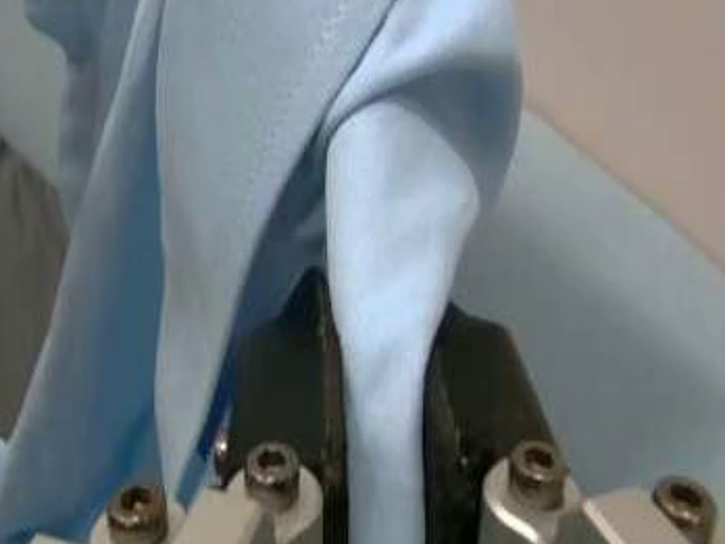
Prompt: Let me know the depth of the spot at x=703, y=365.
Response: About 64.5 centimeters.

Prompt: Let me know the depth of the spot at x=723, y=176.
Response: About 61.4 centimeters.

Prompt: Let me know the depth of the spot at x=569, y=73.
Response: About 64.8 centimeters.

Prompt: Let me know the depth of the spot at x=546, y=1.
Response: About 63.7 centimeters.

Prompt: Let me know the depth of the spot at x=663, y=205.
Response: About 64.5 centimeters.

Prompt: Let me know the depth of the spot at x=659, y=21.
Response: About 60.2 centimeters.

